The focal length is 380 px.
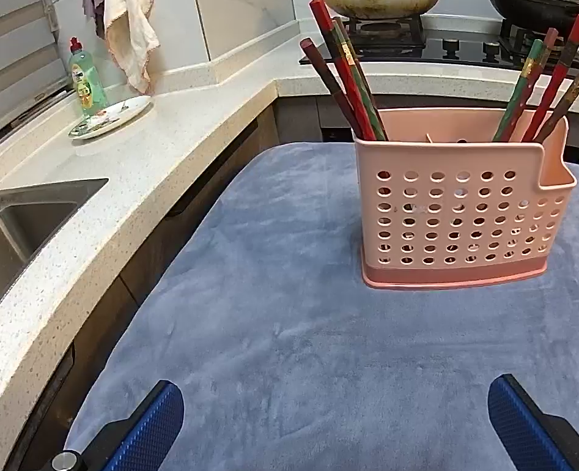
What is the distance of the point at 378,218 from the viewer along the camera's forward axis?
288 mm

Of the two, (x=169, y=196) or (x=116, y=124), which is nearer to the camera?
(x=169, y=196)

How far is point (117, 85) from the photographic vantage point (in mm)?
847

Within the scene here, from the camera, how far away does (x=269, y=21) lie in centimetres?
98.3

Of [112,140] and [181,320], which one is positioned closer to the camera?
[181,320]

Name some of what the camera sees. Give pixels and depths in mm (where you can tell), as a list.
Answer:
- blue-grey plush cloth [332, 362]: 280 mm
- small plate [112, 117]

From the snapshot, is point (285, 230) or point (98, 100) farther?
point (98, 100)

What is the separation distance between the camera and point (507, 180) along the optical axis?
241 mm

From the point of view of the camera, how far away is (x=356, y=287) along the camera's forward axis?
1.103 feet

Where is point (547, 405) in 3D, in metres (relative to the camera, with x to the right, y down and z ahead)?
(0.189, 0.123, 0.209)

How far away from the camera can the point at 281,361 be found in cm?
28.9

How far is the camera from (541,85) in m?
0.55

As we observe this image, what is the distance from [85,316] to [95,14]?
71.3 cm

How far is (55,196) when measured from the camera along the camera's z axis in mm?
528

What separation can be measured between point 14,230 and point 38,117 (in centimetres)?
36.0

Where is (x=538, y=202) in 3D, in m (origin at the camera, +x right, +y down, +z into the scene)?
(0.198, -0.031, 0.253)

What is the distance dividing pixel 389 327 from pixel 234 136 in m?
0.43

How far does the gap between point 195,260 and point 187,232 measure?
0.386 ft
